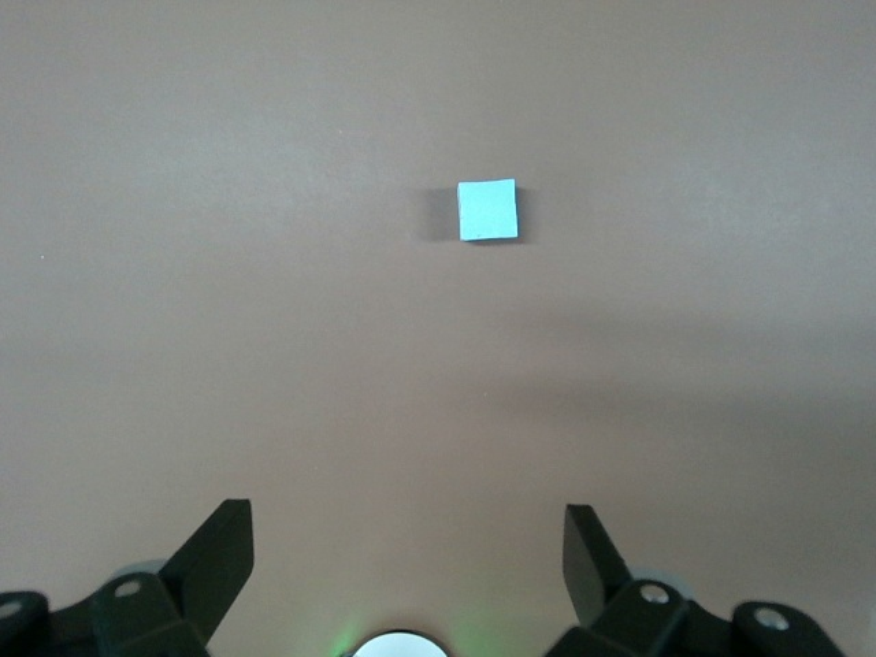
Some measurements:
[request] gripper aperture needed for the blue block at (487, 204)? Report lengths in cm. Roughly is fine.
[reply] 6
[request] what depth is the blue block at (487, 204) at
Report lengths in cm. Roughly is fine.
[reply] 55
